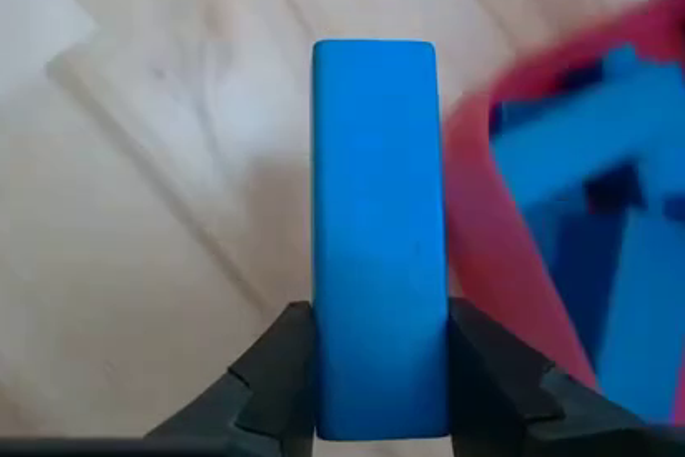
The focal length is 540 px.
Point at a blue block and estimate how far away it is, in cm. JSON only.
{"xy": [378, 176], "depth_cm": 9.4}
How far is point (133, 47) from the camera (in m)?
0.17
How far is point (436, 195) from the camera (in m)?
0.09
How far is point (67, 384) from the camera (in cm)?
16.9
